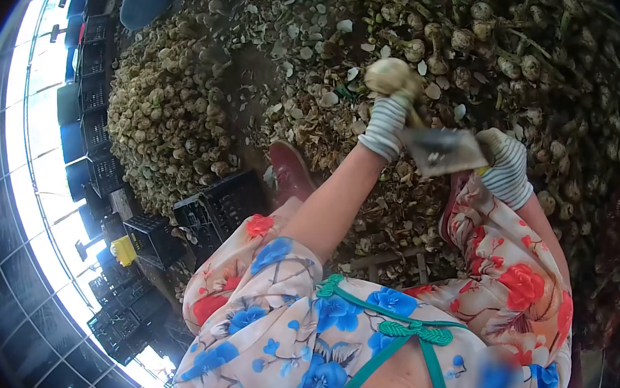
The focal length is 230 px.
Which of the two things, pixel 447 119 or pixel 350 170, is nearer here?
pixel 350 170

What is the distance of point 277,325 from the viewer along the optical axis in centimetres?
16.7

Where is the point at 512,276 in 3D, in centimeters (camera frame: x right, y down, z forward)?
(19.3, 7.9, 14.4)

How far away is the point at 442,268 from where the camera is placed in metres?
0.546

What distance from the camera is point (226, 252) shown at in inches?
16.20

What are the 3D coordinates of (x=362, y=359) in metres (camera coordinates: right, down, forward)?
(0.042, 0.137, 0.150)

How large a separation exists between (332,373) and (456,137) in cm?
26.9

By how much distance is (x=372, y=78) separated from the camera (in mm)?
264

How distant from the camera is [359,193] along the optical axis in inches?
12.43

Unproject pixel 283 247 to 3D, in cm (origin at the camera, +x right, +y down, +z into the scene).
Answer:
(-3.4, 6.9, 29.1)

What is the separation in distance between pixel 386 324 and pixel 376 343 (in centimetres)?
2.2

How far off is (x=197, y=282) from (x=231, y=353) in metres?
0.243

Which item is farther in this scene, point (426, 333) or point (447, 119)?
point (447, 119)

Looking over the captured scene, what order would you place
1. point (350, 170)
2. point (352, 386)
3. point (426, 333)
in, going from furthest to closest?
point (350, 170), point (426, 333), point (352, 386)

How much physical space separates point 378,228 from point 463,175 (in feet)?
0.888

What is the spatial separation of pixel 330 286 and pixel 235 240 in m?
0.278

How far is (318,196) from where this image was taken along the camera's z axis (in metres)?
0.313

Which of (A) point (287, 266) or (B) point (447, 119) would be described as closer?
(A) point (287, 266)

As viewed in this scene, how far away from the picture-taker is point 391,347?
0.157m

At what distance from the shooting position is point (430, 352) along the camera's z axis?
141 millimetres

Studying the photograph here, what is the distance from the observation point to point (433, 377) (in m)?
0.120

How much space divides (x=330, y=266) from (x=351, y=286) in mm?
491

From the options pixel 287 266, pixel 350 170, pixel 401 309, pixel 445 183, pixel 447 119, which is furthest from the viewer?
pixel 445 183
